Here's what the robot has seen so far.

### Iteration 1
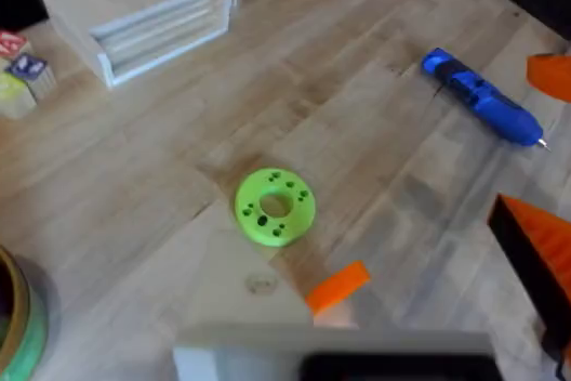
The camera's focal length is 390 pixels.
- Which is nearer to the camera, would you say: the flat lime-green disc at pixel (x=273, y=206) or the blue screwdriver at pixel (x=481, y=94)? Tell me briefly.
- The flat lime-green disc, I think.

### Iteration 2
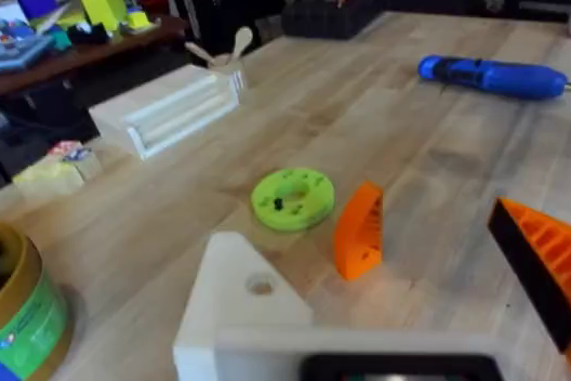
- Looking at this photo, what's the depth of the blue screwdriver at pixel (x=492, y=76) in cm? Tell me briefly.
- Close to 56.9 cm.
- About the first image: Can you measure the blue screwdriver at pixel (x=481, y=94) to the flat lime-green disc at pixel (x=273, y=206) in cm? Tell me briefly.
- roughly 35.8 cm

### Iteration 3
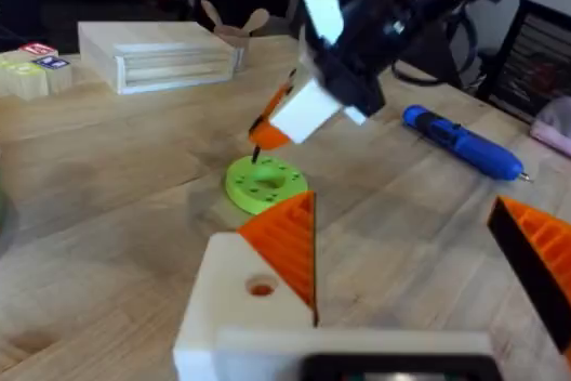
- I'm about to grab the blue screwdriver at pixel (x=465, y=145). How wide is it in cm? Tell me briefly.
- About 4.6 cm, judging by the image.
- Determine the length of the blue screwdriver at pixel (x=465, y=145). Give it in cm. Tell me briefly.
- Roughly 23.3 cm at its longest.

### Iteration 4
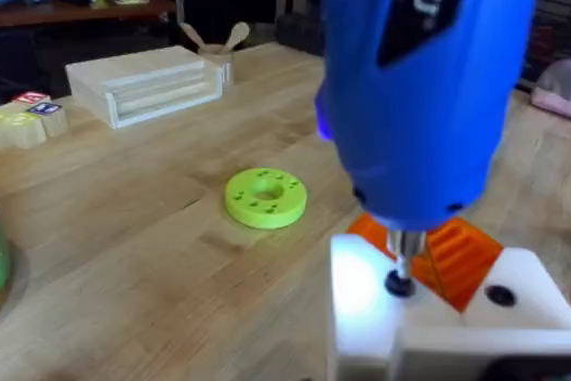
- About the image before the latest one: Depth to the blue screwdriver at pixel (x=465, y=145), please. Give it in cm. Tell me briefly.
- About 62.5 cm.
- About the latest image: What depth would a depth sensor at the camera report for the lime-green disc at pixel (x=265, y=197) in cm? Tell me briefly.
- Around 45.0 cm.
